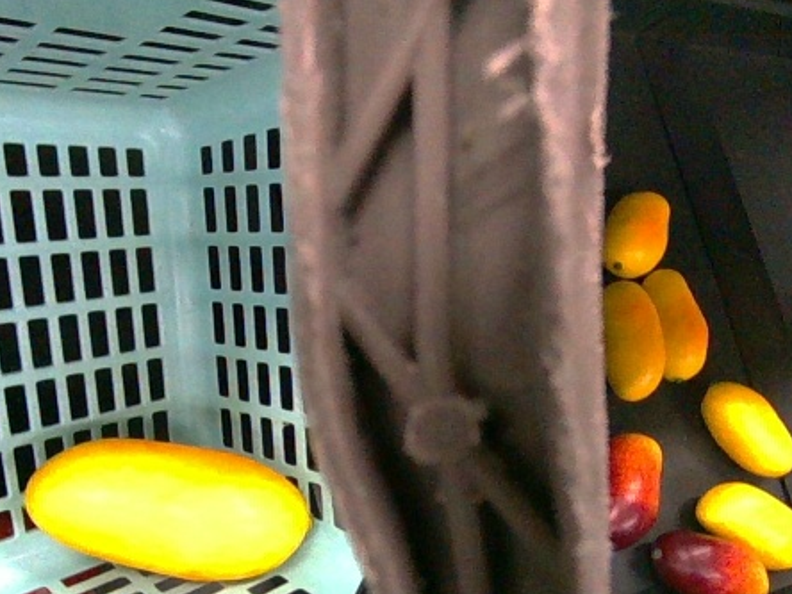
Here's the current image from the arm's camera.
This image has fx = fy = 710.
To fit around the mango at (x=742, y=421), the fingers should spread 6.1 cm.
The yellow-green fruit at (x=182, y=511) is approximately 5.1 cm in width.
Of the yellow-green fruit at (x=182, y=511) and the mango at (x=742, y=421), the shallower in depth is the yellow-green fruit.
